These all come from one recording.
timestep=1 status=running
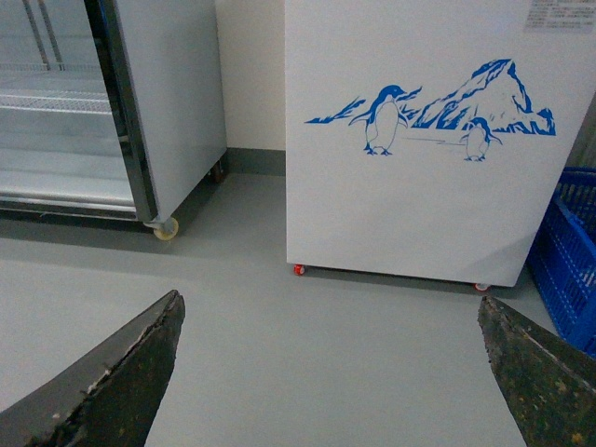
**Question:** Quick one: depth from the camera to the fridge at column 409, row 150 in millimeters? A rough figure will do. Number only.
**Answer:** 695

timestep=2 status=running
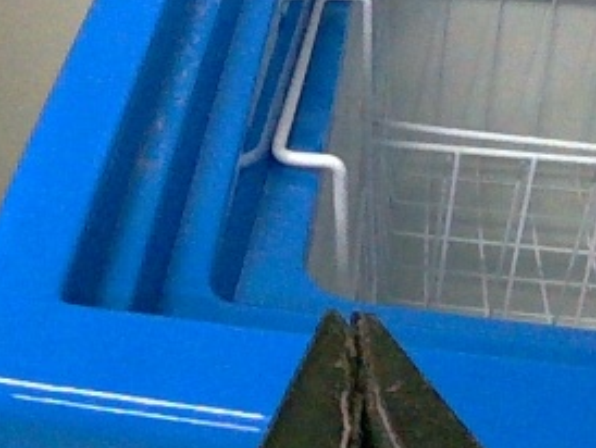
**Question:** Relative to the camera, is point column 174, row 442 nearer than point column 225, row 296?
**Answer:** yes

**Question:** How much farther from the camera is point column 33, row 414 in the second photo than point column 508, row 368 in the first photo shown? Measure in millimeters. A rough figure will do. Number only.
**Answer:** 78

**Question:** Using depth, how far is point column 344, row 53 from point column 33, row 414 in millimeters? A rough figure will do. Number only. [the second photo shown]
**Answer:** 211

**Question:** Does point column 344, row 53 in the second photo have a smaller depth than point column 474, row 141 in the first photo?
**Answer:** yes

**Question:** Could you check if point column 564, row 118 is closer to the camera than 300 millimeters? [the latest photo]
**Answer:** no

